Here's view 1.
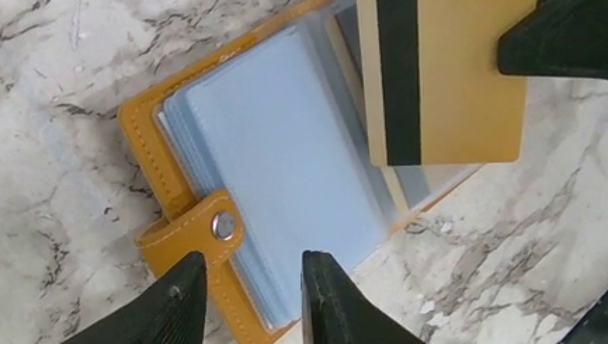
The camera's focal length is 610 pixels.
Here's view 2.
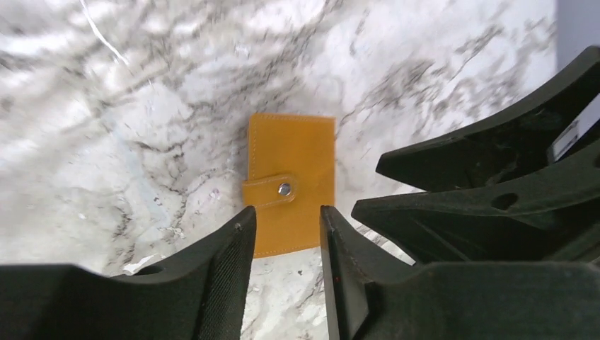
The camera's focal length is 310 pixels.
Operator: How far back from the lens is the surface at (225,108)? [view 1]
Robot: 19.4 cm
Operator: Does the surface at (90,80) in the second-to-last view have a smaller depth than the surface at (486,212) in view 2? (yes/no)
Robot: no
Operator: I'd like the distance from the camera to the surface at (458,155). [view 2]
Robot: 17.8 cm
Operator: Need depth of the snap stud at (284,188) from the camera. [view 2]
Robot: 22.2 cm
